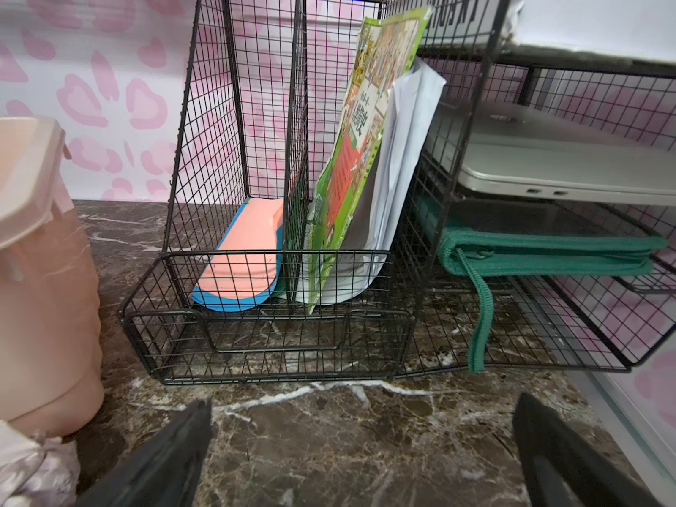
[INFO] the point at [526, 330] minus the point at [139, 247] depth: -9 cm.
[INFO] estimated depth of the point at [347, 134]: 31 cm.
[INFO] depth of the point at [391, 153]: 18 cm.
